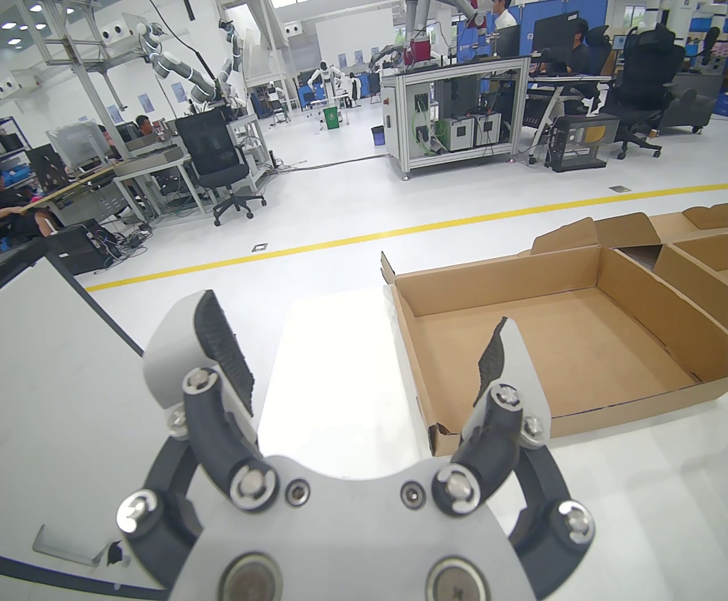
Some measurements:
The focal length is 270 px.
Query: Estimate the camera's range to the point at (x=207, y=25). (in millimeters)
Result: ~3766 millimeters
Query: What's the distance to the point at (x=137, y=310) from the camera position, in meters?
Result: ~1.923 meters
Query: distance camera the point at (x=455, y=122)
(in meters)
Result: ~2.709 meters
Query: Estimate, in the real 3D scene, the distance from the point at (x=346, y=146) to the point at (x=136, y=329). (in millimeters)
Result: ~3901 millimeters
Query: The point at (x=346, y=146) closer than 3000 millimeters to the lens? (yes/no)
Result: No
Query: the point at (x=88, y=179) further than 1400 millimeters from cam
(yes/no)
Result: Yes
